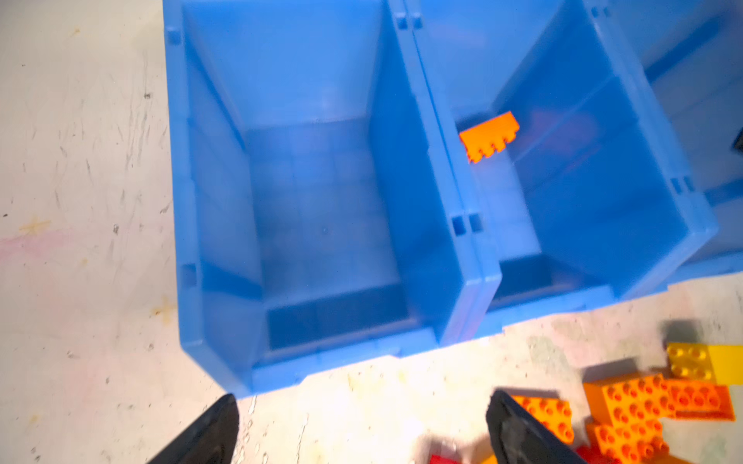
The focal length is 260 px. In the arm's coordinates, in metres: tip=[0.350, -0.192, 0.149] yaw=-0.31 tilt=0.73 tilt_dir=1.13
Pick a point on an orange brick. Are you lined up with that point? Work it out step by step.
Orange brick: pixel (628, 400)
Going straight down, the gripper lands at: (348, 360)
Error right in the picture ≈ 0.248 m
Error up in the picture ≈ -0.038 m
Picture right, in the arm's axes = (cos(yaw), sin(yaw)) = (cos(-0.31), sin(-0.31)) = (0.952, -0.305)
Picture up, in the arm's axes = (-sin(yaw), cos(yaw)) = (0.305, 0.952)
Move = error right × picture right + error up × picture up = 0.248 × (0.952, -0.305) + (-0.038) × (0.305, 0.952) = (0.225, -0.112) m
New position = tip + move = (0.350, -0.192) + (0.225, -0.112) = (0.575, -0.304) m
Length of the move = √(0.225² + (-0.112)²) = 0.251 m
Lined up (within 0.02 m)? 0.251 ≥ 0.02, so no
